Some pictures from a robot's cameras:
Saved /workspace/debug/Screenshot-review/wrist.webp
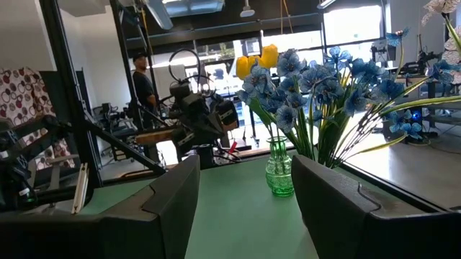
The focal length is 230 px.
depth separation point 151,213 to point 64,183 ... 214.3 cm
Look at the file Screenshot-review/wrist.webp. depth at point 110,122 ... 192.0 cm
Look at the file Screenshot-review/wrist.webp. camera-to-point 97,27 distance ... 384.7 cm
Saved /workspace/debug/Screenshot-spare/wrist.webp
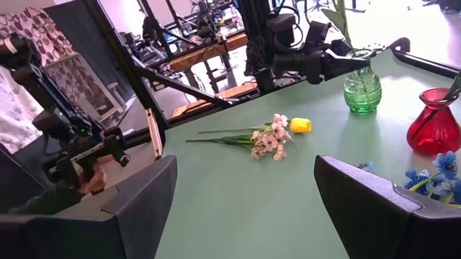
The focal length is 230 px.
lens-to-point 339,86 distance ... 64.4 cm
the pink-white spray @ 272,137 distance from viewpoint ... 51.2 cm
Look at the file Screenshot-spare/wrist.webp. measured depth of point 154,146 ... 68.8 cm
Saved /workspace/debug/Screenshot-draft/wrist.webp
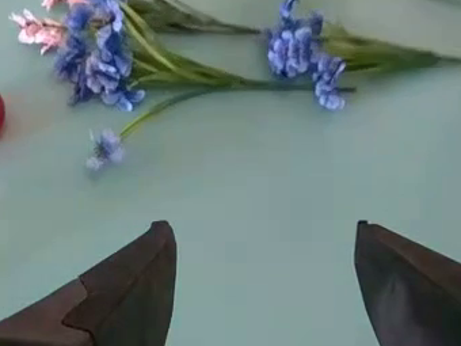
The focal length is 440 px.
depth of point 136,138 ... 39.0 cm
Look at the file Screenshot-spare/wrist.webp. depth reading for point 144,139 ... 79.7 cm
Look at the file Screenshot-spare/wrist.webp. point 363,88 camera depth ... 47.9 cm
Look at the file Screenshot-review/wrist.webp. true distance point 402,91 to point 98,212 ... 68.8 cm
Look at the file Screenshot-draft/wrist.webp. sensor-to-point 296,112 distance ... 42.1 cm
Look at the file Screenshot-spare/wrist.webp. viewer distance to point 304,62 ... 52.0 cm
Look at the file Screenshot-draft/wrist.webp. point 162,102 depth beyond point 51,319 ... 35.1 cm
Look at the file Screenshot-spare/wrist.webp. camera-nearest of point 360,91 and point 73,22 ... Point 360,91
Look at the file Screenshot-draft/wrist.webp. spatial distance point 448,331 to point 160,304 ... 5.2 cm
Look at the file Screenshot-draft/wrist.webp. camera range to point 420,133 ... 42.1 cm
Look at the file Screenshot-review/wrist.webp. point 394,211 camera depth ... 5.9 cm
